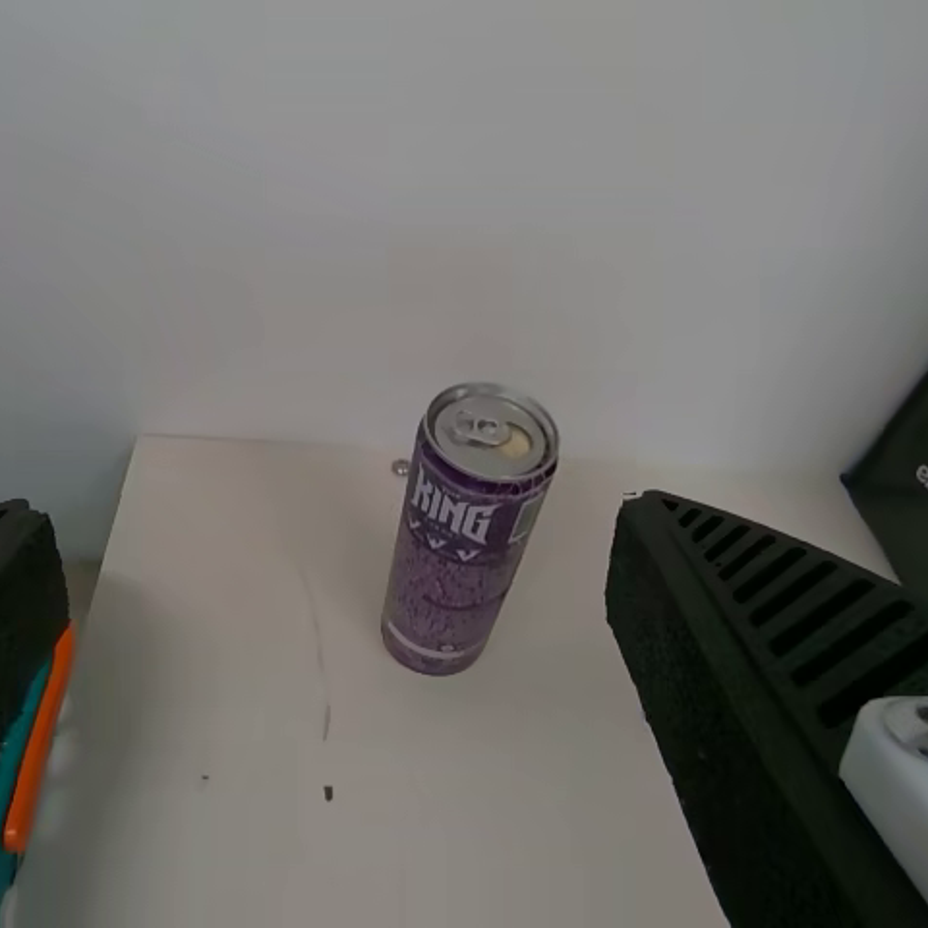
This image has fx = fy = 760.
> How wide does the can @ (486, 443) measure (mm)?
54 mm
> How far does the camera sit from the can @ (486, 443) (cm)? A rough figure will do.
30 cm
